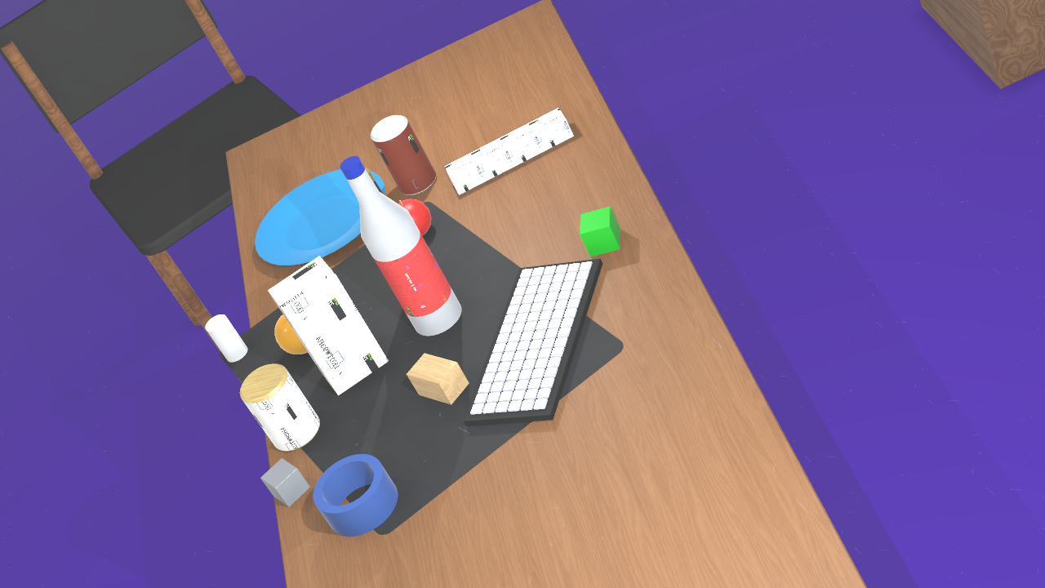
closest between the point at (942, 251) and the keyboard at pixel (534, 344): keyboard at pixel (534, 344)
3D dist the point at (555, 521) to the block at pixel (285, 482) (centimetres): 41
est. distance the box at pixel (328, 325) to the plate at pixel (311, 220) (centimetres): 47
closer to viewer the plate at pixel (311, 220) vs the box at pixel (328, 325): box
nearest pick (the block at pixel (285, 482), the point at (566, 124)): block at pixel (285, 482)
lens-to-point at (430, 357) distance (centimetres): 231
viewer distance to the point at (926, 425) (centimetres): 283
